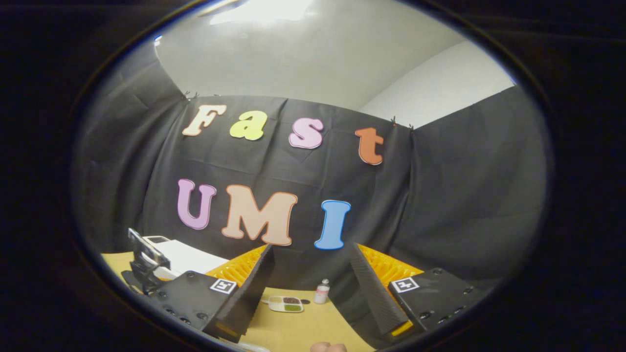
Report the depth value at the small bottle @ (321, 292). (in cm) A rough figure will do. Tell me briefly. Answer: The small bottle @ (321, 292) is at a depth of 54 centimeters.
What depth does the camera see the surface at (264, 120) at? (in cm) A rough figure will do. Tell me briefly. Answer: The camera sees the surface at (264, 120) at a depth of 84 centimeters.
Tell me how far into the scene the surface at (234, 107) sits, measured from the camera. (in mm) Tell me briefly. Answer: The depth of the surface at (234, 107) is 840 millimeters.
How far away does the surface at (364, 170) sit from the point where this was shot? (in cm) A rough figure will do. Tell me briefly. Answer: In this image, the depth of the surface at (364, 170) is roughly 85 centimeters.
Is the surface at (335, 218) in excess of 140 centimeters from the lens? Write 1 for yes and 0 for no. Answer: 0
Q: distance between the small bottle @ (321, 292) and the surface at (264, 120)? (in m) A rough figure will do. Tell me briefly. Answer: Measured in 3D, the distance from the small bottle @ (321, 292) to the surface at (264, 120) is 1.09 meters.
